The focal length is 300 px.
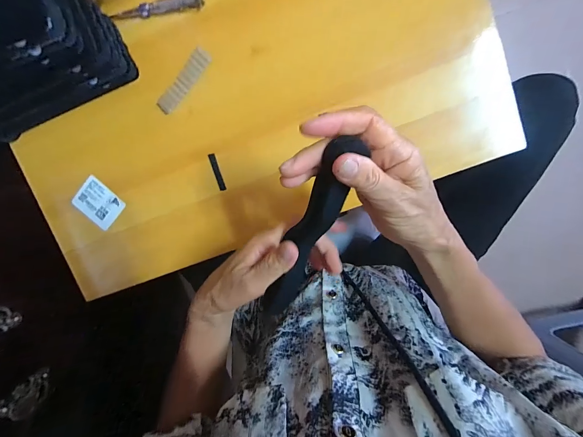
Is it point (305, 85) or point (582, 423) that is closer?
point (582, 423)

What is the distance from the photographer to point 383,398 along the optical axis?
0.798ft

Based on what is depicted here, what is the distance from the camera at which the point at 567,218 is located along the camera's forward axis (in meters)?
1.328

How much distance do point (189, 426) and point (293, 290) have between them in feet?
0.627

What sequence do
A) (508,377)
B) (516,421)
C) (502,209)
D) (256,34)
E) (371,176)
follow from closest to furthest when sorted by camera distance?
(371,176) → (516,421) → (508,377) → (256,34) → (502,209)

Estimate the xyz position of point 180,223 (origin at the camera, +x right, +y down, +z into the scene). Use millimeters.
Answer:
(-147, 7, 398)

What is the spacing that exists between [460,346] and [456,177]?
255mm

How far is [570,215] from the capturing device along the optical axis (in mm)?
1321

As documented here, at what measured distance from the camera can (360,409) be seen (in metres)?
0.228

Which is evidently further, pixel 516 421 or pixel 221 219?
pixel 221 219

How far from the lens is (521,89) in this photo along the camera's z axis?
39.7 centimetres

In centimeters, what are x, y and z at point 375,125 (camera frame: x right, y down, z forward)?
(5.5, -6.1, 19.8)

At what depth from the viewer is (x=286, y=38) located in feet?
1.127

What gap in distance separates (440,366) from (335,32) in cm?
34.5

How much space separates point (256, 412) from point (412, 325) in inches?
6.19

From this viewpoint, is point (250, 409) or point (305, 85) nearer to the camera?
point (250, 409)

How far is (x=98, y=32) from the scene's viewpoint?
0.312m

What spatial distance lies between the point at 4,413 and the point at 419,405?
514 millimetres

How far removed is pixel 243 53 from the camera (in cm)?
35.4

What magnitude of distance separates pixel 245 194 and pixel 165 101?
14.9 cm

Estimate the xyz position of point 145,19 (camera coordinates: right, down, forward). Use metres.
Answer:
(-0.173, -0.236, 0.357)

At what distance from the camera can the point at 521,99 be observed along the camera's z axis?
1.312 feet

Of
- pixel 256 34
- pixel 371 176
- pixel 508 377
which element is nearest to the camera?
pixel 371 176
